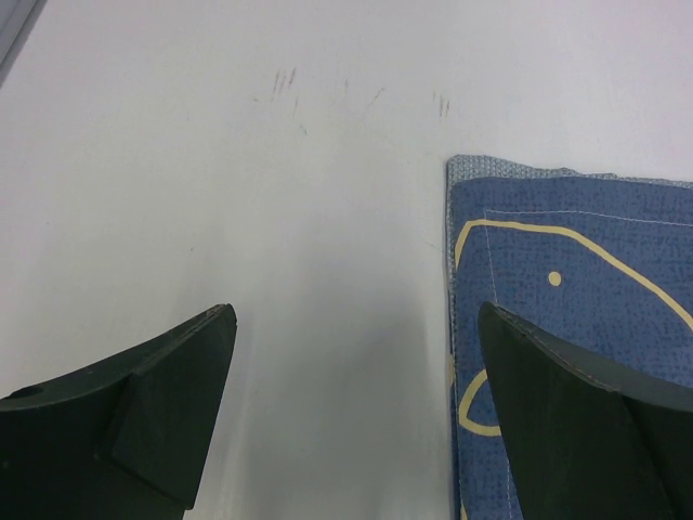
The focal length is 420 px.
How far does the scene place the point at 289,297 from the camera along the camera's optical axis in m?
0.194

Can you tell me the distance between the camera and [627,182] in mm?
210

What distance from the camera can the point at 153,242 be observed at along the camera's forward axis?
20.6 centimetres

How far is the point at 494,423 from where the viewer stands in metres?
0.169

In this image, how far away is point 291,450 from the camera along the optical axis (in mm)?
169

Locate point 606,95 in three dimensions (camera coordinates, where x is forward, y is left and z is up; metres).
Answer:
(0.243, -0.148, 0.096)

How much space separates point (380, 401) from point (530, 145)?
157 millimetres

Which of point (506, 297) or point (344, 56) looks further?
point (344, 56)

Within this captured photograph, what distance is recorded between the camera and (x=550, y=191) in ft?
0.692

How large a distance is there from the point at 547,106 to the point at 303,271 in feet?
0.551

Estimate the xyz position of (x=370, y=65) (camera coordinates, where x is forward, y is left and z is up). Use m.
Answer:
(0.252, -0.011, 0.117)

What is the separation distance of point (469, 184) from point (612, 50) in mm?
143

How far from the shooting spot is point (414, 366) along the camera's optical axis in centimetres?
18.1

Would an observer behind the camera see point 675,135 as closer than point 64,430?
No

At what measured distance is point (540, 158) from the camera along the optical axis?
22.5 centimetres

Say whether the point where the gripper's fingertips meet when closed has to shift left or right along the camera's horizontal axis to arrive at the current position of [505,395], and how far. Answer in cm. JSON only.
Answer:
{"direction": "right", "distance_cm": 4.4}

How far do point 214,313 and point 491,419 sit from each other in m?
0.116

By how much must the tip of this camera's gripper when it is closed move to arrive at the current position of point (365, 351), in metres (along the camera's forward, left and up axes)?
(0.035, -0.005, -0.020)

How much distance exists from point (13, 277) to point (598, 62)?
34.1cm

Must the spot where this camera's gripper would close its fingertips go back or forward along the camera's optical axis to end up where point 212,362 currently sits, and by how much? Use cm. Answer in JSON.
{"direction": "back", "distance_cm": 2.1}

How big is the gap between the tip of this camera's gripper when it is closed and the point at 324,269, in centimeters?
5.4

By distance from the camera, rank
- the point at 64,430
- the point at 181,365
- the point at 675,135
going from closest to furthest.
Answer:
the point at 64,430 → the point at 181,365 → the point at 675,135

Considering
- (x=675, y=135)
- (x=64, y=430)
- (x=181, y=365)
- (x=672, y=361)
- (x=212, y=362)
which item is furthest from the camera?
(x=675, y=135)

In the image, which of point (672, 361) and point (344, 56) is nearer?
point (672, 361)

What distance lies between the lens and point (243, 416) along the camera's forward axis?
0.174m

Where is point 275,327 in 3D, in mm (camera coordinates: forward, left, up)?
(189, 34, -30)

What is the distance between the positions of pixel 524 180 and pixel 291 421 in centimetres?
16.1
